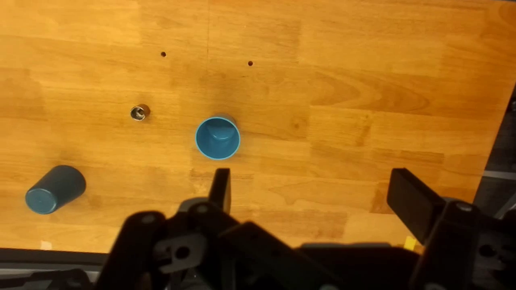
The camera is 57.0 centimeters above the table.
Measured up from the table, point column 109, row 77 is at 0.0 centimeters.
